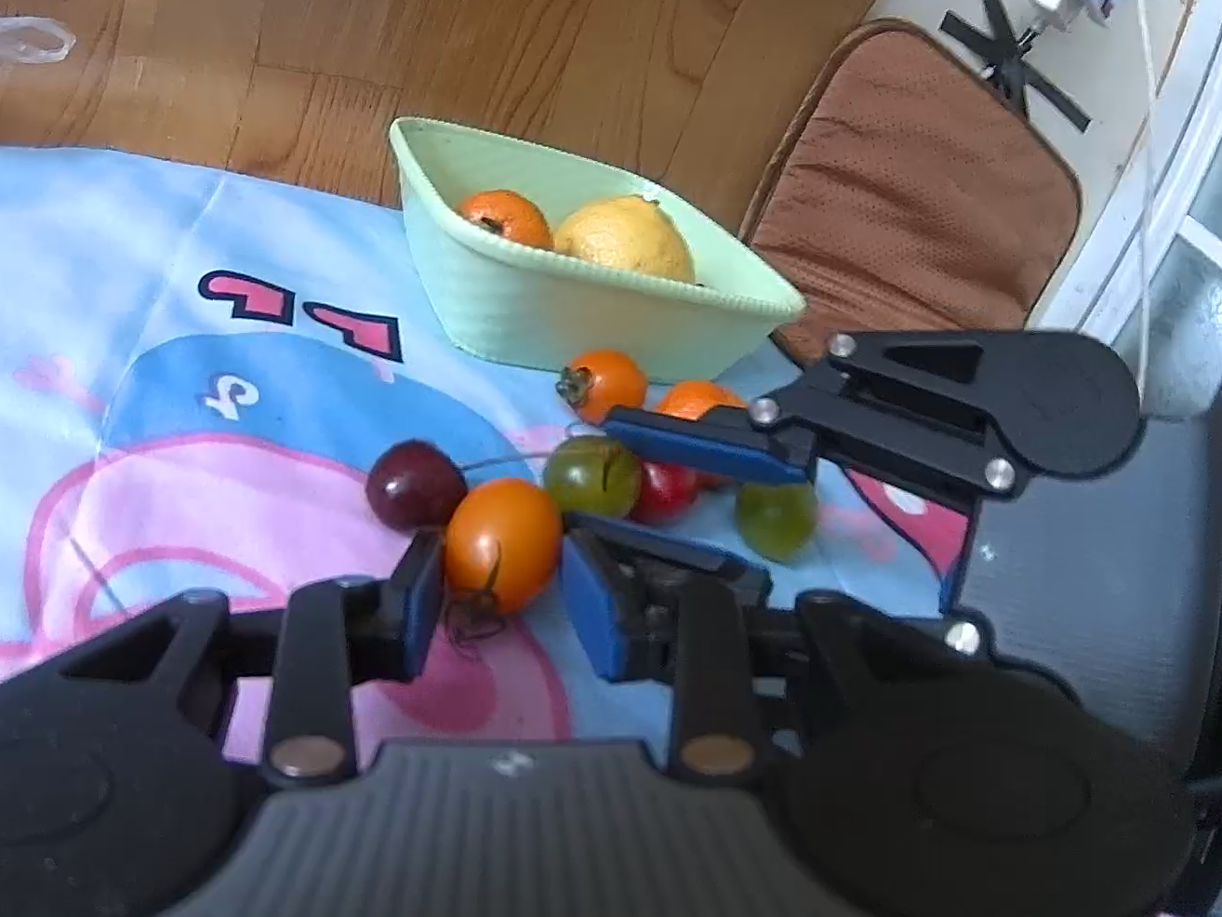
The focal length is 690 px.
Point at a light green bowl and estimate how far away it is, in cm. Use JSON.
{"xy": [512, 304], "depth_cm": 24.2}
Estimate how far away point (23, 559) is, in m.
0.13
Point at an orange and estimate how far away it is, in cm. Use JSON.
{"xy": [502, 211], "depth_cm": 24.7}
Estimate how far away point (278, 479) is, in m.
0.18
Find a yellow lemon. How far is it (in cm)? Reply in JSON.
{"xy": [621, 232], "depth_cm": 27.8}
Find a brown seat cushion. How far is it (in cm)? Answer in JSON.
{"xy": [910, 203], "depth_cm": 44.9}
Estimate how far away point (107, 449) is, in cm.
16.3
